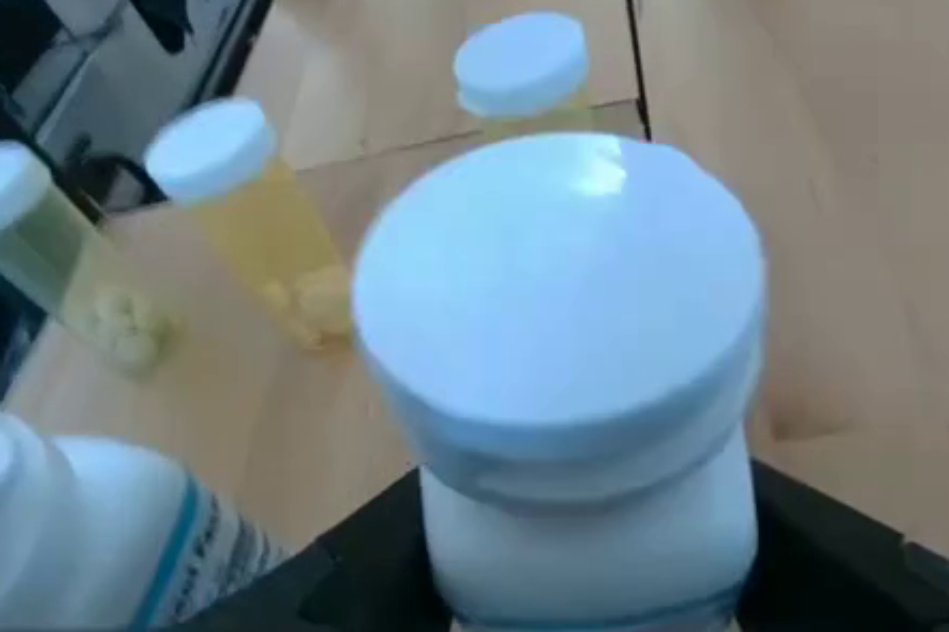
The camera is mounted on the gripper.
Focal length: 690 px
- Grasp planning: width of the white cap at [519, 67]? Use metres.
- That'd be about 0.026 metres.
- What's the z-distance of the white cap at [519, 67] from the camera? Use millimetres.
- I'd estimate 131 millimetres.
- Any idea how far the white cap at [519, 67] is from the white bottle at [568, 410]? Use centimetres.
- ~9.6 centimetres
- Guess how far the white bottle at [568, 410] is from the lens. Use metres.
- The depth is 0.055 metres.
